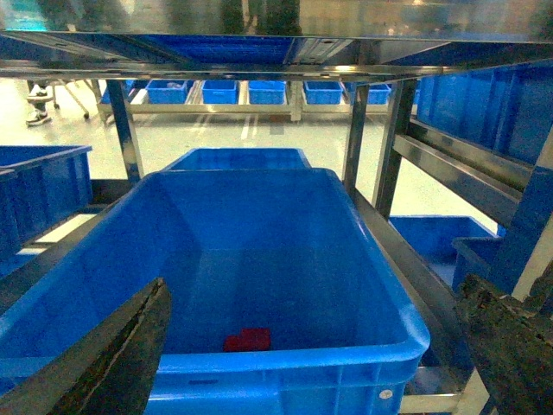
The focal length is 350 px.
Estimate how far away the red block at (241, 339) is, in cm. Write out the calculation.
Real size ≈ 5.7 cm
Opposite edges: (224, 340), (270, 338)
Apparent size = √((270 - 224)² + (340 - 338)²) = 46 px
Depth = focal length × real size / apparent size = 350 × 5.7 / 46 = 43.4 cm
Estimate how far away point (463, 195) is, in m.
0.639
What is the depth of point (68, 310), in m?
0.334
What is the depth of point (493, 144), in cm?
65.8
